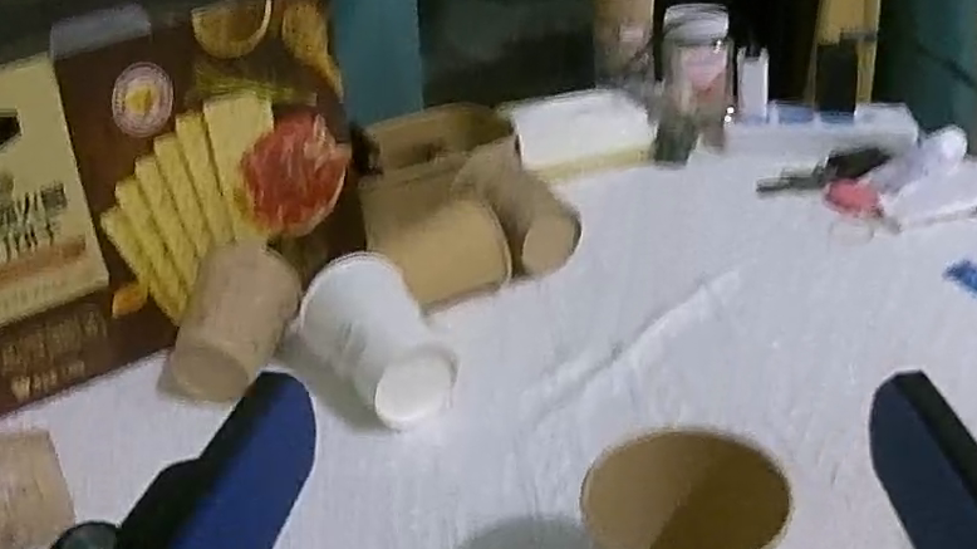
Would a rightward swipe starting at the white cup at column 363, row 323, as seen by the camera, head toward the brown paper cup at column 685, row 510?
yes
Once the picture is given a quarter turn to the right, is the white cup at column 363, row 323 positioned higher or lower than the brown paper cup at column 685, row 510?
higher
Sorting the image centre and the box at column 70, row 136 by x ascending, which comes first, the centre or the object?
the object
As a diptych made by cutting this image in two, which panel omits the part of the box at column 70, row 136, right or left?
right
